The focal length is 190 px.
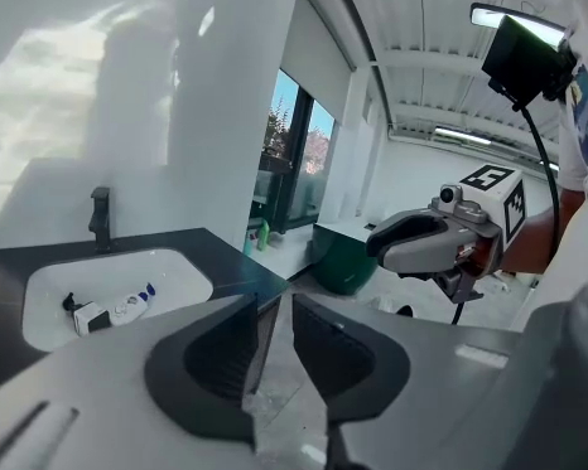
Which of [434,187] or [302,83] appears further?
[434,187]

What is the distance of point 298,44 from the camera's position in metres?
0.949

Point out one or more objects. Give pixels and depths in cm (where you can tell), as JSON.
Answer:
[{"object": "white bottle", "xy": [134, 304], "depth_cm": 40.1}, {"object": "boxy bottle", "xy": [90, 319]}]

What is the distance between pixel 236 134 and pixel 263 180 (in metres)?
0.745

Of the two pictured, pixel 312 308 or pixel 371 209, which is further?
pixel 371 209

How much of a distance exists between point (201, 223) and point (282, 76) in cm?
120.2

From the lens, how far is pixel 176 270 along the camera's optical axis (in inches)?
20.32

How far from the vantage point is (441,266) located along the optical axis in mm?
151

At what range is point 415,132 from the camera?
353.3cm

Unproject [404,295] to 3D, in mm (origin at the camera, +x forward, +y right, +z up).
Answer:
(2069, 1273, -724)

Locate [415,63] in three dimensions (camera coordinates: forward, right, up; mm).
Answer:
(1430, 1420, 1831)

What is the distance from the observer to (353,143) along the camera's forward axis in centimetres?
202.7

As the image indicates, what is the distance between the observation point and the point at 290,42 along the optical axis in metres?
0.889

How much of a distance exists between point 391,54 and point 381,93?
94.8 centimetres

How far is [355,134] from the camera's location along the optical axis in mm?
1989

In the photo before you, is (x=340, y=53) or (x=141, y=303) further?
(x=340, y=53)

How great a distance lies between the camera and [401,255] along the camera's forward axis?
0.160m

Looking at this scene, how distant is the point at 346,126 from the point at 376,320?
2.359 metres
